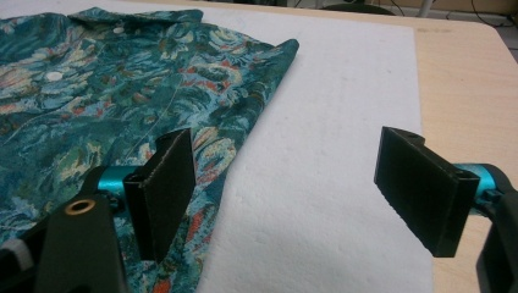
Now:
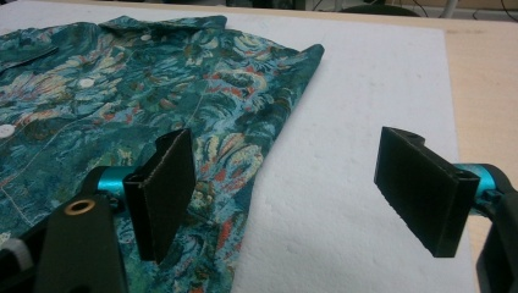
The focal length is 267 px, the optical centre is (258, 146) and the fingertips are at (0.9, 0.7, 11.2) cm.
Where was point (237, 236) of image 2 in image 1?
[207, 228]
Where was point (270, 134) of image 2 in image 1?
[243, 128]
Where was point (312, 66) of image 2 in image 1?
[286, 61]
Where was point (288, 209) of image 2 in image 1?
[258, 200]
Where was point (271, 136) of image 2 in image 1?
[245, 129]
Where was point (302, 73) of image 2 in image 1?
[277, 67]
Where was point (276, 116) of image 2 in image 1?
[250, 110]
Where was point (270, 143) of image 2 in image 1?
[244, 137]
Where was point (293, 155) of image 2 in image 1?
[266, 148]
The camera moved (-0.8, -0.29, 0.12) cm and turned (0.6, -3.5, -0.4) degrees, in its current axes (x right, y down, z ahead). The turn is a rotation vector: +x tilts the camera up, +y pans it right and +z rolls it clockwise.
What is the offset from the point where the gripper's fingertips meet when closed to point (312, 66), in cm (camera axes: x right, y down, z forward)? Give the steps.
Match in image 1: (286, 61)
Lens distortion: small
With the camera's turn undone = (286, 61) rotated by (-0.6, 3.5, 0.4) degrees = (303, 64)
Shift in x = 303 - 312 = -9 px, too small to triangulate
Estimated depth ~ 23.8 cm
Right of the camera = (x - centre x) * depth / focal length = (312 - 258) * 23.8 / 267 = 4.8 cm
Down from the camera = (y - centre y) * depth / focal length = (66 - 146) * 23.8 / 267 = -7.1 cm
Offset = (right, down, depth) - fingertips = (4.8, -7.1, 23.8) - (0.9, 0.7, 11.2) = (3.9, -7.8, 12.6) cm
If I closed now, would that point be between the fingertips? no
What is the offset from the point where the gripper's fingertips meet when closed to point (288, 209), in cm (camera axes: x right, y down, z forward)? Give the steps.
Match in image 1: (258, 200)
Lens distortion: small
With the camera's turn undone = (258, 200) rotated by (-0.6, 3.5, 0.4) degrees = (274, 203)
Shift in x = 274 - 288 = -14 px
Pixels from centre = 274 - 258 = 16 px
Depth = (focal length * move right - pixels from centre * move ahead) / shift = (267 * (-0.8) - 16 * 0.12) / (-14) = (-213.6 - 1.92) / (-14) = -215.52 / (-14) = 15.4 cm
Right of the camera = (x - centre x) * depth / focal length = (288 - 258) * 15.4 / 267 = 1.7 cm
Down from the camera = (y - centre y) * depth / focal length = (209 - 146) * 15.4 / 267 = 3.6 cm
Offset = (right, down, depth) - fingertips = (1.7, 3.6, 15.4) - (0.9, 0.7, 11.2) = (0.8, 2.9, 4.2) cm
If I closed now, would that point be between the fingertips? no
